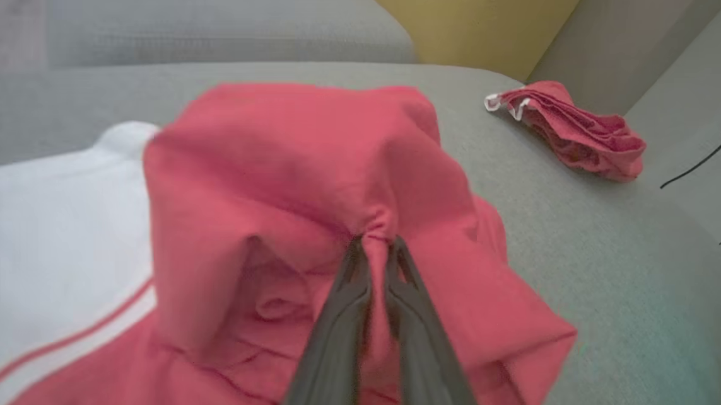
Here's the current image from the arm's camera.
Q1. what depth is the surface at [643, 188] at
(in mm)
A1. 350 mm

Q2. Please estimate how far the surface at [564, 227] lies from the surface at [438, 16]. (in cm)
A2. 52.0 cm

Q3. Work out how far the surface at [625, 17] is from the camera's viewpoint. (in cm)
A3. 58.6 cm

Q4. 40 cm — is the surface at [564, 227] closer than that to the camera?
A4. Yep

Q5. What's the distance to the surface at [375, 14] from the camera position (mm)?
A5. 608 mm

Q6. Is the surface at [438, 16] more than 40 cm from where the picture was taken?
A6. Yep

